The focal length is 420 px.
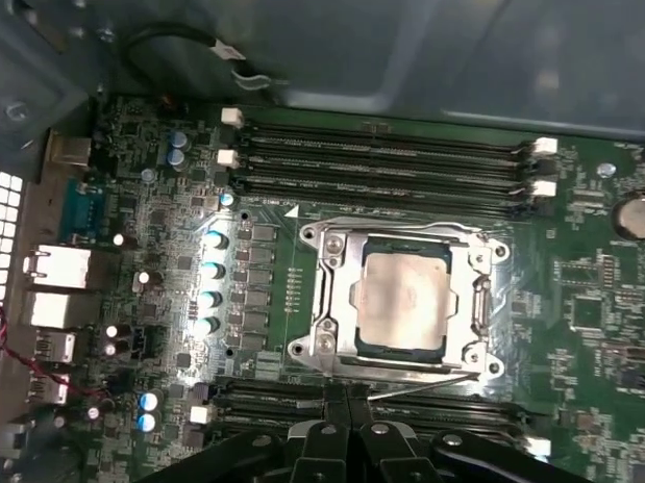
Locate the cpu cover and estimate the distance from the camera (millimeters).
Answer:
[329, 301], 194 millimeters

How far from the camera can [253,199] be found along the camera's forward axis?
203mm

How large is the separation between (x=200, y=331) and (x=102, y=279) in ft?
0.16

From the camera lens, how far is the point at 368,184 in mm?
204

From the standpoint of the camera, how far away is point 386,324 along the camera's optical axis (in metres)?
0.19

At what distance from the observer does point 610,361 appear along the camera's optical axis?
0.20 m

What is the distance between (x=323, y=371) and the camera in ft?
0.64

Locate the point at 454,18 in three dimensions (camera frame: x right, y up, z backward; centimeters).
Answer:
(4.3, 7.3, -13.5)

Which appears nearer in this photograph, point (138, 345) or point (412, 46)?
point (412, 46)

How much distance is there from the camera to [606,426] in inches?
7.70

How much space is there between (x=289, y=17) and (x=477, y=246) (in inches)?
5.13

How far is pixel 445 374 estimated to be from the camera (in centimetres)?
19.3

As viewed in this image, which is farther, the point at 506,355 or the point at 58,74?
the point at 506,355

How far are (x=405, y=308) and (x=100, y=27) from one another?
0.554 ft

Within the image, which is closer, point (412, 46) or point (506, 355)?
point (412, 46)

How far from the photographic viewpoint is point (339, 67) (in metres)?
0.18

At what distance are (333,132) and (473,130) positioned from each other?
0.229 ft

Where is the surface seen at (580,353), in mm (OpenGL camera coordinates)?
(125, -54, -199)
